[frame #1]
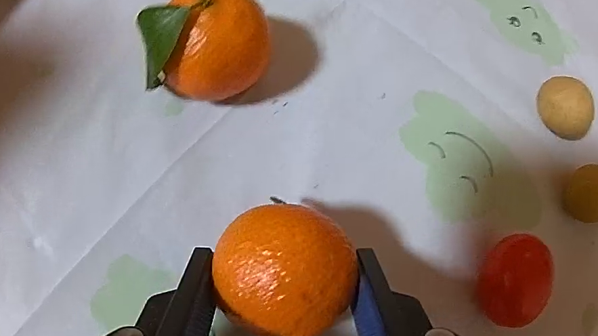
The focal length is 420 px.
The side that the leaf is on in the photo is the left.
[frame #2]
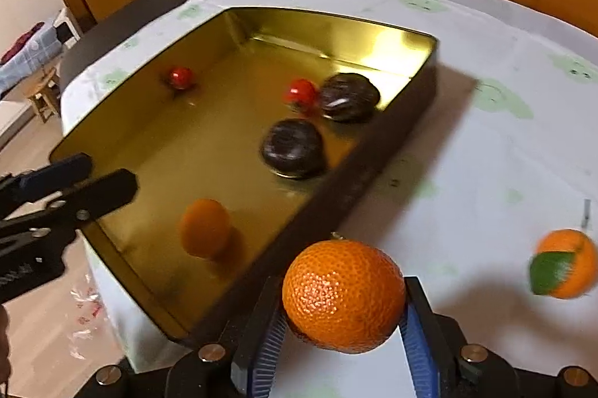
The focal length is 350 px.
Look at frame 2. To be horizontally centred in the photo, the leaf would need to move left.
